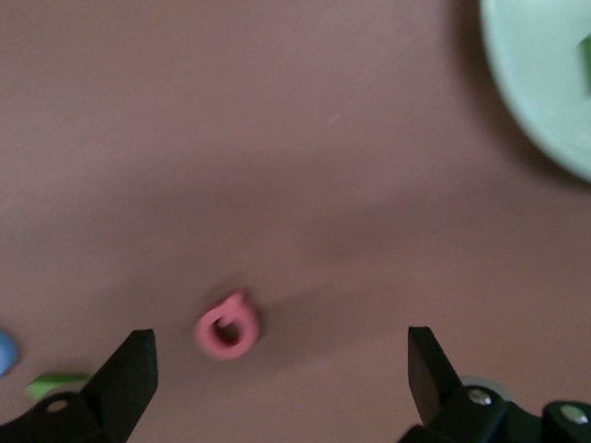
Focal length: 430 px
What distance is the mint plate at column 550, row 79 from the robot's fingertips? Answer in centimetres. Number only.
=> 18.2
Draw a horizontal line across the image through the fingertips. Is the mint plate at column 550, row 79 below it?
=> no
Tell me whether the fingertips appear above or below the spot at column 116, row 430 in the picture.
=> above
